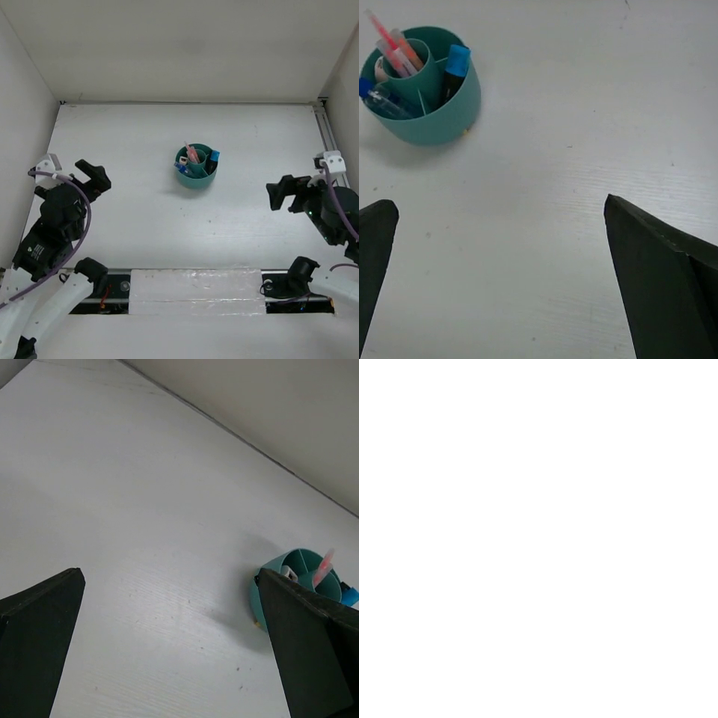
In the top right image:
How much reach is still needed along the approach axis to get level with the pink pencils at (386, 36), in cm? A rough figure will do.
roughly 32cm

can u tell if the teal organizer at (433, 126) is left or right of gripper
left

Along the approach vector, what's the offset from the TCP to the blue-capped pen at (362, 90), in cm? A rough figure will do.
roughly 27cm

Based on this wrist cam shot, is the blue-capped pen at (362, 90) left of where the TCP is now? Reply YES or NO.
YES

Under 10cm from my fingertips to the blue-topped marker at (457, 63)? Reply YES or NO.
NO

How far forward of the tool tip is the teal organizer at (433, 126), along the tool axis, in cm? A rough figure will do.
roughly 24cm

